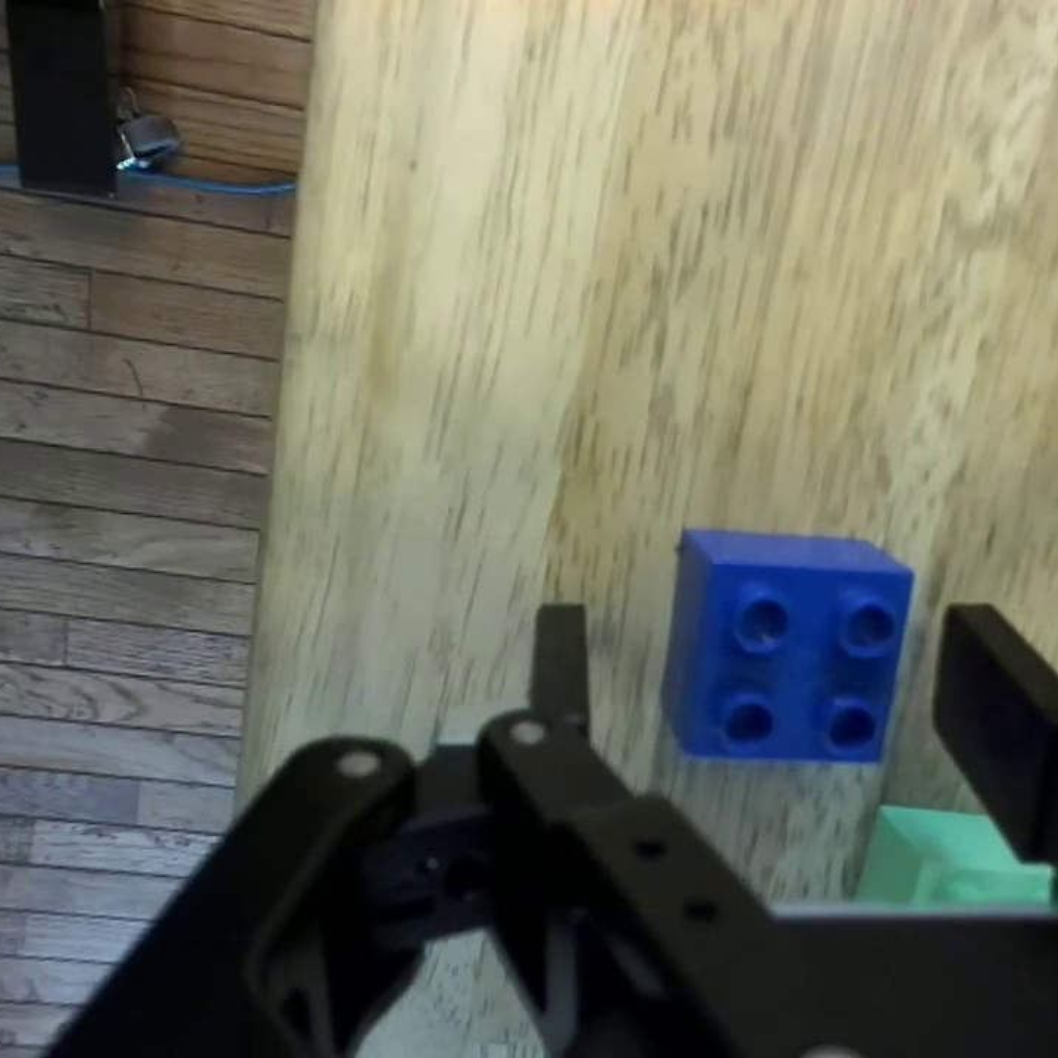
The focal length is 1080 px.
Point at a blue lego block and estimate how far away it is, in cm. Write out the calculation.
Pixel: (786, 645)
Opposite edges: (671, 639), (899, 660)
Span in the image = √((899 - 671)² + (660 - 639)²) = 229 px
True span ≈ 3.5 cm
Depth = focal length · true span / span in the image = 1080 · 3.5 / 229 = 16.5 cm
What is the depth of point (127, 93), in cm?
97.1
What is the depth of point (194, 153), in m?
1.00
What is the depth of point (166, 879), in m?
1.23
